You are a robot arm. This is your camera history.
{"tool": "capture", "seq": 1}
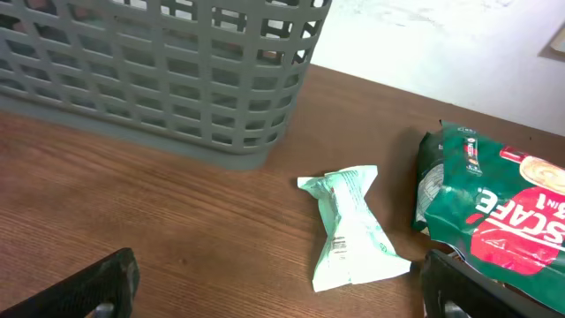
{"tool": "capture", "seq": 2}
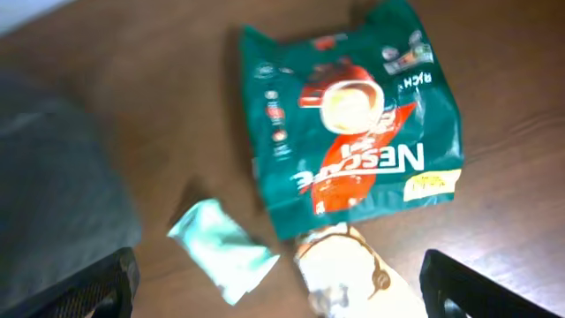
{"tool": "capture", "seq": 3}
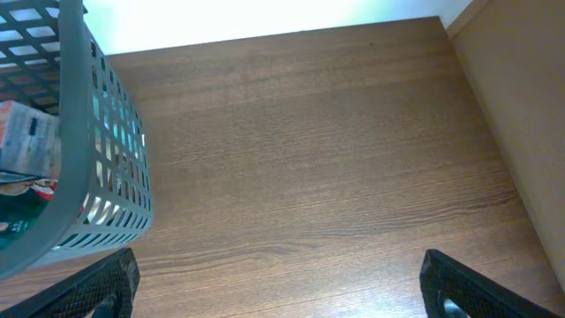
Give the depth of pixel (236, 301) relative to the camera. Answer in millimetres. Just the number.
424
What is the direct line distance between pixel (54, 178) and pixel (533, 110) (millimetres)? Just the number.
746
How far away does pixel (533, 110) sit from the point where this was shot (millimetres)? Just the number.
490
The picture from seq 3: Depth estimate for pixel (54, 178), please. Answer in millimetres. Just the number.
363
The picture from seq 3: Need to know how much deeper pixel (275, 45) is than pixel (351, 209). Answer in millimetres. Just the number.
102
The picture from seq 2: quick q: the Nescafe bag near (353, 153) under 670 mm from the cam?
Yes
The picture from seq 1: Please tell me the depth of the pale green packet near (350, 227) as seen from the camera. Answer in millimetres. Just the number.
244
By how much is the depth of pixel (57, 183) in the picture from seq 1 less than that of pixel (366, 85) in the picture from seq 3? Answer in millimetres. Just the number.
287
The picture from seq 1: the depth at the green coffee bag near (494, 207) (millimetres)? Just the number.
266
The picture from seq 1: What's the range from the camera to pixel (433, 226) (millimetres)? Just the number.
272
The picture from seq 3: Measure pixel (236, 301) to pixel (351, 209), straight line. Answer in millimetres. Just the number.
229
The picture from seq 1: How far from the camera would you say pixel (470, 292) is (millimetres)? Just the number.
70
